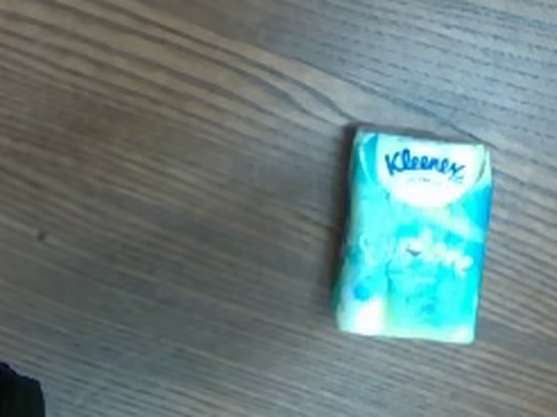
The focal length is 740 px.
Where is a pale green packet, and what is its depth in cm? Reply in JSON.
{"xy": [410, 270], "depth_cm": 26.8}
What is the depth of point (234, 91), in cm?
28.6
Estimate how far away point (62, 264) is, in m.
0.281
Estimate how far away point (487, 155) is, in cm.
27.5
